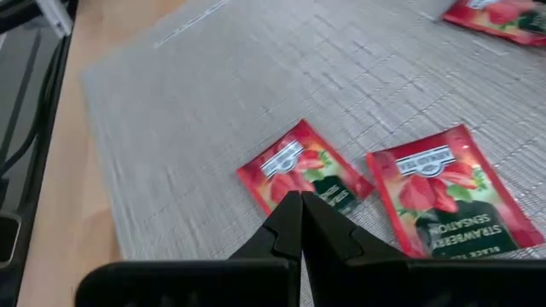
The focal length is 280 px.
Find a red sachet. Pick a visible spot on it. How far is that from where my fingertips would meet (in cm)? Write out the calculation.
Where the fingertips would meet: at (301, 201), depth ~ 10.9 cm
Red sachet: at (459, 220), depth ~ 15.1 cm
Ahead = object depth - fingertip depth = 15.1 - 10.9 = 4.2 cm
Right of the fingertips ~ 9.1 cm
Down from the fingertips ~ 1.8 cm
Straight-line distance = sqrt(ahead**2 + right**2 + down**2) = sqrt(4.2**2 + 9.1**2 + 1.8**2) = 10.2 cm
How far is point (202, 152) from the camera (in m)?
0.23
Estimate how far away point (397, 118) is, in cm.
19.4
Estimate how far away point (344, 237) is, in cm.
6.7
